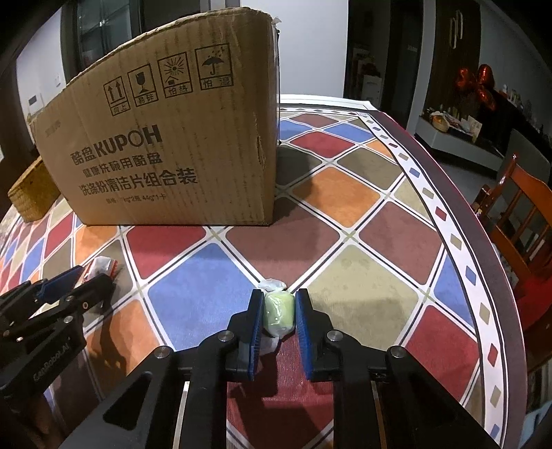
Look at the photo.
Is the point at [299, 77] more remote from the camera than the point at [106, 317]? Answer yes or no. Yes
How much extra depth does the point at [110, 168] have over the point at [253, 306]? 2.0 centimeters
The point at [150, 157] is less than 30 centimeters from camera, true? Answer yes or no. Yes
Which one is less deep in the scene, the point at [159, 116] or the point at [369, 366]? The point at [369, 366]
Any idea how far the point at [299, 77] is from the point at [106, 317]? 133.9 centimeters
